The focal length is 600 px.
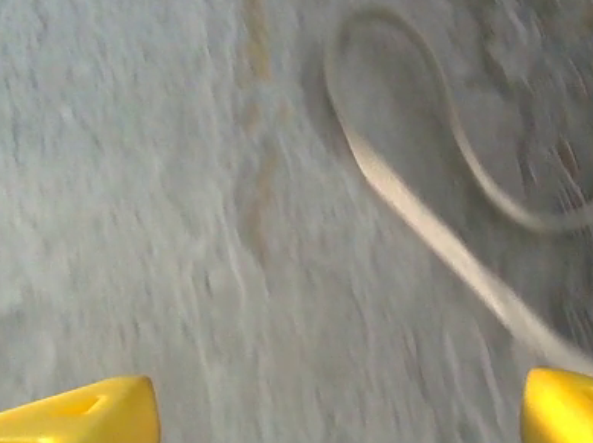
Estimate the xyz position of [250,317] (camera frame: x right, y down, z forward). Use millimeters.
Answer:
(-12, 26, 166)

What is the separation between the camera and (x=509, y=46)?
0.639 ft

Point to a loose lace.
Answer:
(432, 223)

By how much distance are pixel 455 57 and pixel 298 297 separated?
0.308 ft

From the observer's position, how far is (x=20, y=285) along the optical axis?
156mm

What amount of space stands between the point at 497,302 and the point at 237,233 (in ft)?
0.268

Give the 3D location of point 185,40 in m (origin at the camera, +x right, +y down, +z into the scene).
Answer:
(-0.032, -0.053, 0.173)

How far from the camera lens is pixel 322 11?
0.183 metres

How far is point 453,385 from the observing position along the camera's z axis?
17.4cm

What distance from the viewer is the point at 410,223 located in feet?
0.587

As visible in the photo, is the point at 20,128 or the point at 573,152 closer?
the point at 20,128

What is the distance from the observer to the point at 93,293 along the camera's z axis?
0.159m

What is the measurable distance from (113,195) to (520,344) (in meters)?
0.127

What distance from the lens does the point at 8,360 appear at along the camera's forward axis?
0.502 ft

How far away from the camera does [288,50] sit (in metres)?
0.179

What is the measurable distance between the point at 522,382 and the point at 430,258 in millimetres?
46

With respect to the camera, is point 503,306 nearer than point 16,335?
No

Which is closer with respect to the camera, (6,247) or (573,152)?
(6,247)
